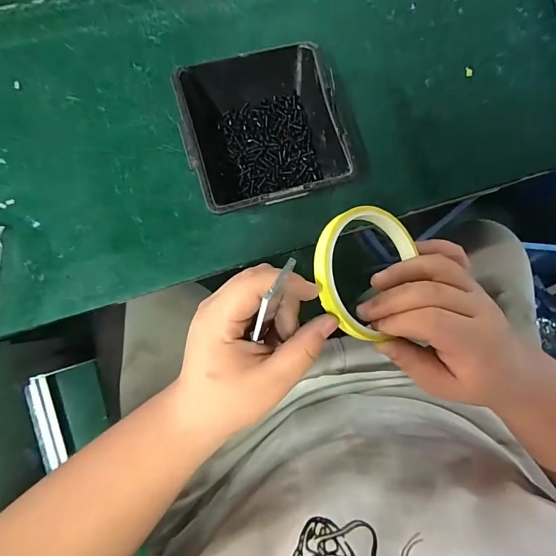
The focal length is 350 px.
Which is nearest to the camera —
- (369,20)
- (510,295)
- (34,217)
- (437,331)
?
(437,331)

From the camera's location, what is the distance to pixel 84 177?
0.323m

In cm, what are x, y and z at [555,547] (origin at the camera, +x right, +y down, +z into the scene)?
(16.3, 15.8, 19.8)

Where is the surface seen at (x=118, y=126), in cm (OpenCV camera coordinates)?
(-14.4, -13.7, 33.0)

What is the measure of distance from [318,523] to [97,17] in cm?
45.7

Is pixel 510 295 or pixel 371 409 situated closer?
pixel 371 409

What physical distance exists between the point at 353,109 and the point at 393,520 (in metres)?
0.342

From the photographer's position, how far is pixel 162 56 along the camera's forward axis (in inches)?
13.20

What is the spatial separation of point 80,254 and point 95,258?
1.3 centimetres

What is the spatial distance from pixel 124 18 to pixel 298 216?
0.245m

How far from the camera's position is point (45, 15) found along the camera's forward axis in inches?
13.12

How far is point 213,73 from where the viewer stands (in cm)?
30.1

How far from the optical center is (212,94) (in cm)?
30.9

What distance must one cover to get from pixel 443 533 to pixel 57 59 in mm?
482

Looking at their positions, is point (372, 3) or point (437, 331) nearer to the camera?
point (437, 331)

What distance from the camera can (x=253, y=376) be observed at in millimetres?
209

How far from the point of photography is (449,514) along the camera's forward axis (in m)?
0.231

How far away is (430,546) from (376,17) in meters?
0.451

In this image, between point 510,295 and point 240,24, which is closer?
point 240,24

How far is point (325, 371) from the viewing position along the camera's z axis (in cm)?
43.1

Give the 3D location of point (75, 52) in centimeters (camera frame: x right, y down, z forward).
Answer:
(-18.2, -20.4, 33.1)

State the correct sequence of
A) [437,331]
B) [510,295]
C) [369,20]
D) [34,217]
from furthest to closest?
1. [510,295]
2. [369,20]
3. [34,217]
4. [437,331]

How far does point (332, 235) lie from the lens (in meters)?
0.223
